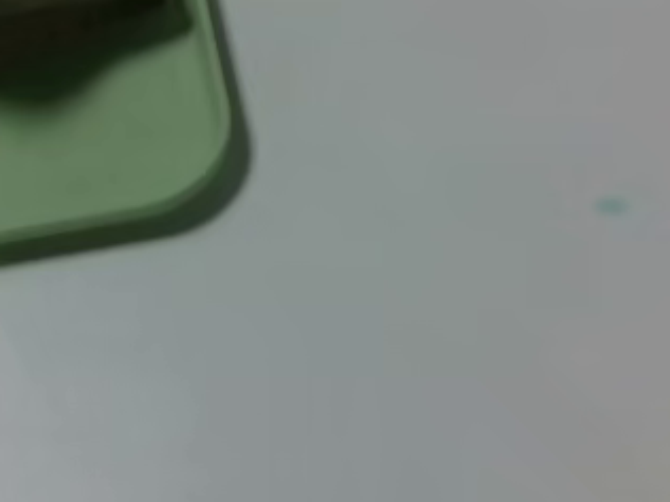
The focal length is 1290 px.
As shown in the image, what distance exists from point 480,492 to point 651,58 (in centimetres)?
16.2

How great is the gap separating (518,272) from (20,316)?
5.95 inches

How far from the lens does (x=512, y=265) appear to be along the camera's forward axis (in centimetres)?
39.9

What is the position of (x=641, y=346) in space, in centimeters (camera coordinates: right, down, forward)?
(8.8, 2.7, 38.7)

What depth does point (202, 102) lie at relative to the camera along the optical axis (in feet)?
1.381

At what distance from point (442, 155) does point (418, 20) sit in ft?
0.182

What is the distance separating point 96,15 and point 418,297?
5.83 inches

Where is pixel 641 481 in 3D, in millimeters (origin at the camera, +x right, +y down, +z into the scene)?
(83, 63, 367)

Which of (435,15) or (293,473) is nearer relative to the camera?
(293,473)

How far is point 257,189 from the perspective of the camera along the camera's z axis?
0.409 meters

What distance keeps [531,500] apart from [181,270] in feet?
0.399

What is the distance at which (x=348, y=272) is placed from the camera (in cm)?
39.6

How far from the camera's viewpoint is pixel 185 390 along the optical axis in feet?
1.231

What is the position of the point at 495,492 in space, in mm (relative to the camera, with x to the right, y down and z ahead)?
(43, 66, 364)

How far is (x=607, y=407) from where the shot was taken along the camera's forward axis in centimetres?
37.8

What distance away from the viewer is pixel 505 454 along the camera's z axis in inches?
14.55

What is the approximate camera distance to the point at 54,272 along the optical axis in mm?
393

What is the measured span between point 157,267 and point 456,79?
4.68 inches

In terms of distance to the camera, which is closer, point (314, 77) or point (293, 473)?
point (293, 473)

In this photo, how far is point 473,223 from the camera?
40.5 centimetres
